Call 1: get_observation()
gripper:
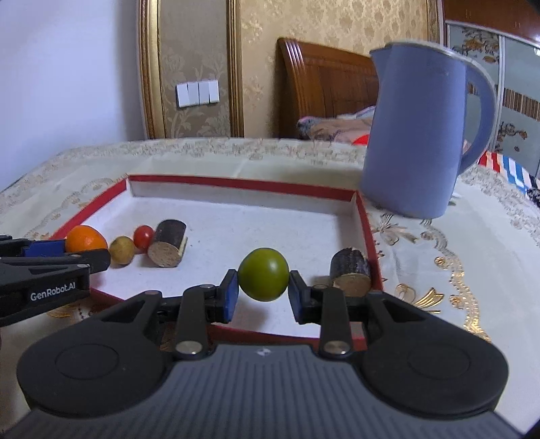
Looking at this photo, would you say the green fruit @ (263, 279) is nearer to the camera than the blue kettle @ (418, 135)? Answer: yes
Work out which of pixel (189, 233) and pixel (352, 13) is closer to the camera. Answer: pixel (189, 233)
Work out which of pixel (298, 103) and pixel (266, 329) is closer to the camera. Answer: pixel (266, 329)
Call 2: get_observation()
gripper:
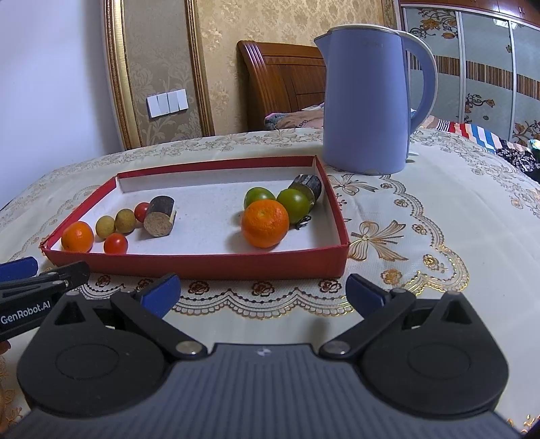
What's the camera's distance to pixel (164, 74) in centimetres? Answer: approximately 86.8 cm
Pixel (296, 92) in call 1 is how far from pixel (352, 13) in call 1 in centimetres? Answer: approximately 84.8 cm
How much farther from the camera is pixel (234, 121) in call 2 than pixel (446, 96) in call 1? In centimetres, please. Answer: 98.9 cm
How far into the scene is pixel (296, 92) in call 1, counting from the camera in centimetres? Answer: approximately 106.1 cm
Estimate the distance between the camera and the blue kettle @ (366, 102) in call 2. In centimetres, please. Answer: approximately 31.8 cm
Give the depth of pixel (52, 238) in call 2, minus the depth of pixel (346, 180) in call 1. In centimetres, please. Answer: -17.0 cm
